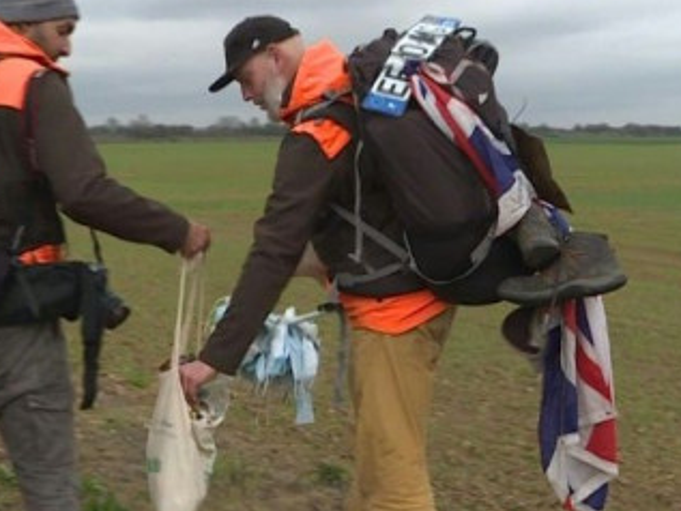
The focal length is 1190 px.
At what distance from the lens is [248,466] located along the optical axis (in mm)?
5970

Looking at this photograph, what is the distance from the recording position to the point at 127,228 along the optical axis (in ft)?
11.5

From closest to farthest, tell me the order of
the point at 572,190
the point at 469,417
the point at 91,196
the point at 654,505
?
the point at 91,196, the point at 654,505, the point at 469,417, the point at 572,190

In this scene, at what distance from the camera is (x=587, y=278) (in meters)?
3.74

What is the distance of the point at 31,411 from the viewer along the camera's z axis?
3.52m

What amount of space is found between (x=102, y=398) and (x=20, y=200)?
13.8 ft

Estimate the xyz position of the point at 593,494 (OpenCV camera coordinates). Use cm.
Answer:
(86, 81, 402)

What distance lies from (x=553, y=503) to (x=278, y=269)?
2.64 metres

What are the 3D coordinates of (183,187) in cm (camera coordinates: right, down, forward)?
(-610, -262, 4632)

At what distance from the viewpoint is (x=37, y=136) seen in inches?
133

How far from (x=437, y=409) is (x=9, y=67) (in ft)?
16.4

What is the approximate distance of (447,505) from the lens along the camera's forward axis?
570cm

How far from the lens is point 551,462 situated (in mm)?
4026

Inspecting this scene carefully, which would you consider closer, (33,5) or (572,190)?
(33,5)

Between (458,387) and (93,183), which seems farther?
(458,387)

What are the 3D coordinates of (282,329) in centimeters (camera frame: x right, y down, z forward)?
(-21, 27, 425)

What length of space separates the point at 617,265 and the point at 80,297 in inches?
66.1

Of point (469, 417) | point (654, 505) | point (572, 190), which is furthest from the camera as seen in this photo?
point (572, 190)

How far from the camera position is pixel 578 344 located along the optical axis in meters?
3.91

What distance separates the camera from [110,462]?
5886 mm

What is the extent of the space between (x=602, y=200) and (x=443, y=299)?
34.7 metres

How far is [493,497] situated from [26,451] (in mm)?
2970

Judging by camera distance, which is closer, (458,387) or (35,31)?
(35,31)
